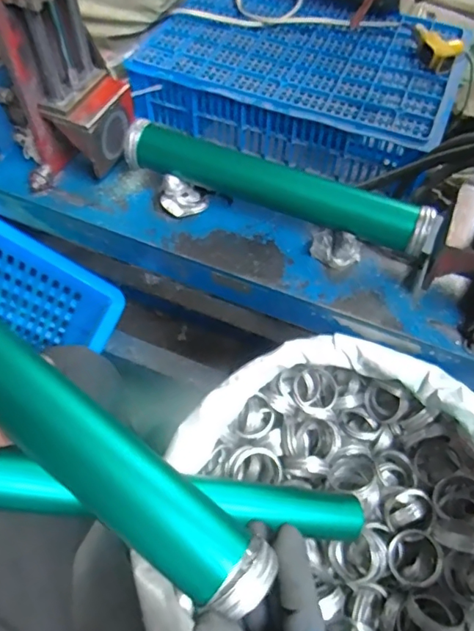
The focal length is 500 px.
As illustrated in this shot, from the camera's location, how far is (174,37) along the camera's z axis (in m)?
1.087

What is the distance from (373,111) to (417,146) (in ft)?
0.377

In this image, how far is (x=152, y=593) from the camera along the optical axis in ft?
1.482

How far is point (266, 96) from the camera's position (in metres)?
0.979

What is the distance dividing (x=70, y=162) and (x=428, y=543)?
2.106 ft

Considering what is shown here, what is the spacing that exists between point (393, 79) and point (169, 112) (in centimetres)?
45.7

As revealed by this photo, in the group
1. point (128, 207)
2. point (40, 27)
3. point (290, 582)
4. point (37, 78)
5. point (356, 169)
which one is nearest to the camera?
point (290, 582)

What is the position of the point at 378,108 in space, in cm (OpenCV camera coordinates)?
(26.7, -38.7, 95.9)

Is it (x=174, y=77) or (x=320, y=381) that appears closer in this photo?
(x=320, y=381)

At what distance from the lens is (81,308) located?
80.8 centimetres

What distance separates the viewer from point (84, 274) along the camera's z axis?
74.6cm

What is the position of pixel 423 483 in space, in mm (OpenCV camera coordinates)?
(230, 207, 610)

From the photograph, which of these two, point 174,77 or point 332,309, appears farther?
point 174,77

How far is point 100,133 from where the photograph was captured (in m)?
0.600

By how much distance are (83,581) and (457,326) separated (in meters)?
0.731

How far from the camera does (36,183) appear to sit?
24.91 inches

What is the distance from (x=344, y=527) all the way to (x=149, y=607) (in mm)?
211

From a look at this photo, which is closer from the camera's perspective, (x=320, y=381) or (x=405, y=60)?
(x=320, y=381)

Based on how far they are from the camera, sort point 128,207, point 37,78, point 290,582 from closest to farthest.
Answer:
point 290,582
point 37,78
point 128,207

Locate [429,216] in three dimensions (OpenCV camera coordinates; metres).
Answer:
(0.203, -0.104, 0.533)

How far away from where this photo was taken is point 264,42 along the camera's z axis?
1080 millimetres

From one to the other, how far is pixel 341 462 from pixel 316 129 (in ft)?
2.092

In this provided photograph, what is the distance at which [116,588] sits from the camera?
2.750 feet
